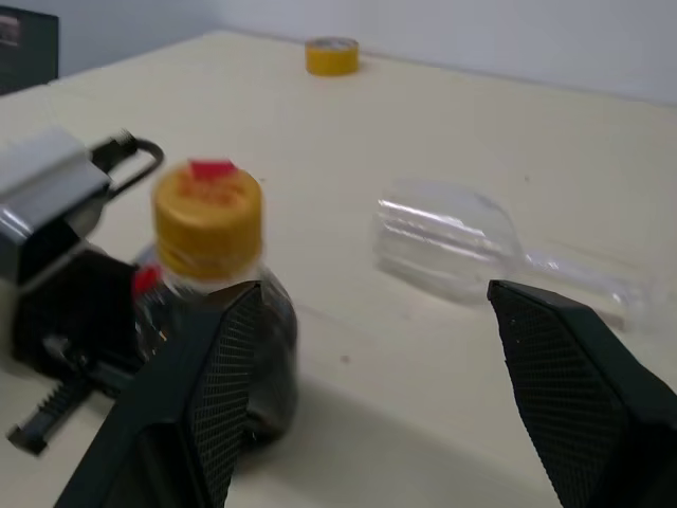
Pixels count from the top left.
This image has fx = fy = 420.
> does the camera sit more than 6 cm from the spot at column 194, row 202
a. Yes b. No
a.
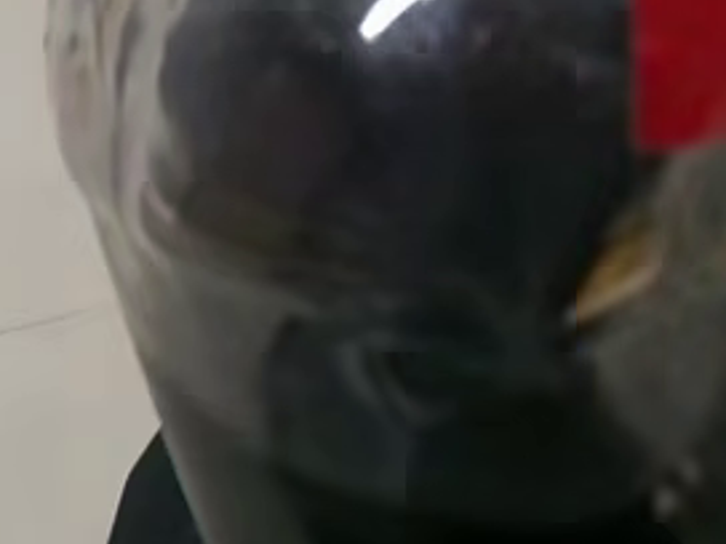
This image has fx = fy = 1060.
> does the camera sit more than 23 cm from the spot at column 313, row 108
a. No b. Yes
a.
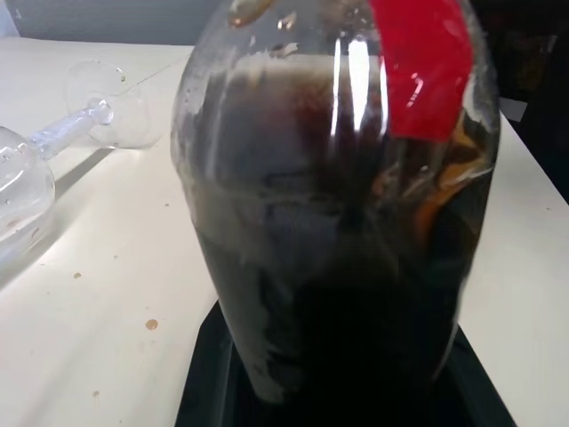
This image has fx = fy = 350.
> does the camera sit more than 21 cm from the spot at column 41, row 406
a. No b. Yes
a.
